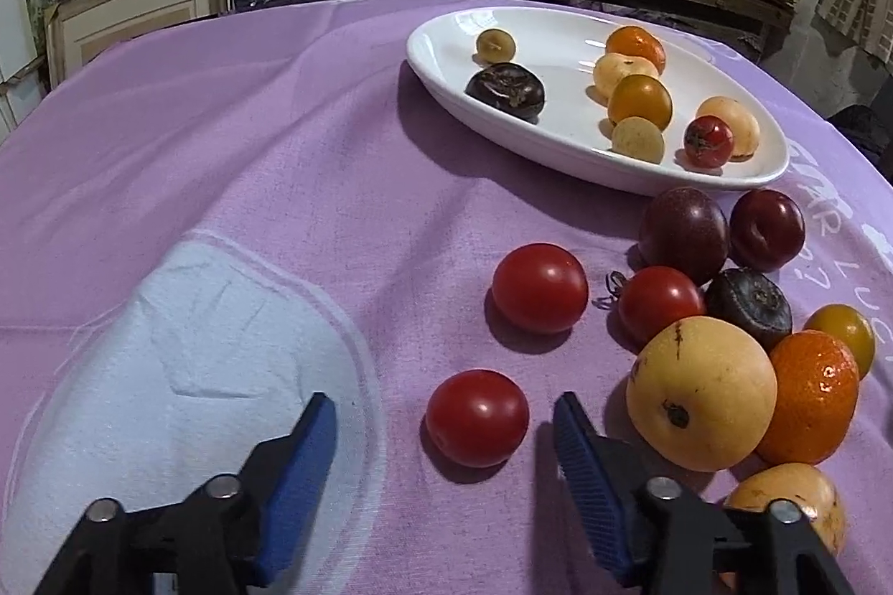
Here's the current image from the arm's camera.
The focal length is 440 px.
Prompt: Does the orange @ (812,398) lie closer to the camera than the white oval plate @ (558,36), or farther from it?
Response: Closer

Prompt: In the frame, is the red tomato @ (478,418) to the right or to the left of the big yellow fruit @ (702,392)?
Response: Left

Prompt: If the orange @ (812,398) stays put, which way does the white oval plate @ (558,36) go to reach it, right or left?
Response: Right

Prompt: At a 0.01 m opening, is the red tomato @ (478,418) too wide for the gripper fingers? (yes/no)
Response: Yes

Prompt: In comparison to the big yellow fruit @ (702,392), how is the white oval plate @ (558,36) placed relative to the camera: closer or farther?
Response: Farther

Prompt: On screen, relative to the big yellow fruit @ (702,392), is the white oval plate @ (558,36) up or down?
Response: Up

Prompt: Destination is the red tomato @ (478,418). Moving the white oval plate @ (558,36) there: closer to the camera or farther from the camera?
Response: Closer

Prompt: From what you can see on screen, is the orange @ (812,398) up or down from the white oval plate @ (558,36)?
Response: Down

